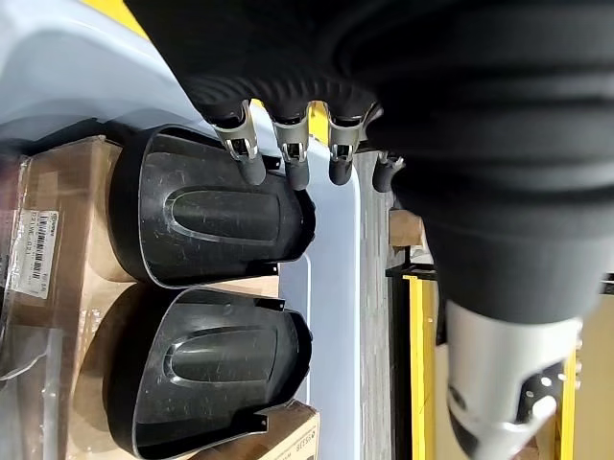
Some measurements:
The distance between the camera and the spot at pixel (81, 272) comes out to 242mm.
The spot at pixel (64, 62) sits 190mm from the camera.
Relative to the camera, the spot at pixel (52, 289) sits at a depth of 255mm.
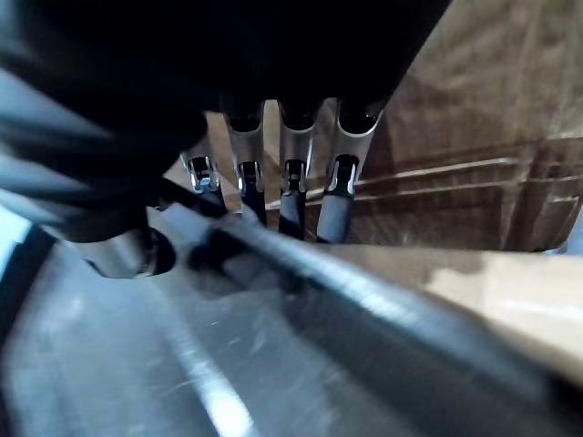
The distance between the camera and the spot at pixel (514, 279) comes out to 77mm.
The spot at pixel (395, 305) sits 89mm from the camera.
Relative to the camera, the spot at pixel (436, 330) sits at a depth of 81mm.
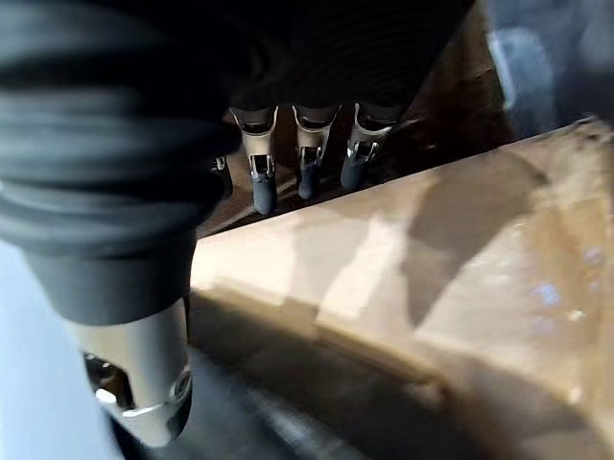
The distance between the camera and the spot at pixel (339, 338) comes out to 137mm.
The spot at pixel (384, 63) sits 68mm from the camera.
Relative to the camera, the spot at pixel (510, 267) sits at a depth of 113mm.
